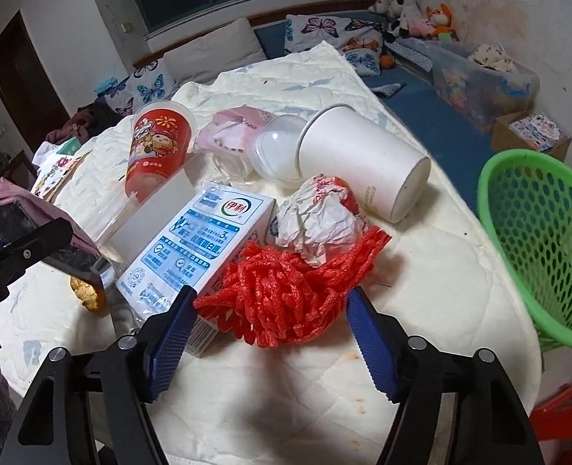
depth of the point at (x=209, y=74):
51.7 in
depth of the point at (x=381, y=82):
42.2 in
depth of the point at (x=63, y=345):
6.6 in
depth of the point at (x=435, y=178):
7.7 in
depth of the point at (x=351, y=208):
5.4 in
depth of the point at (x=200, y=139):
9.3 in
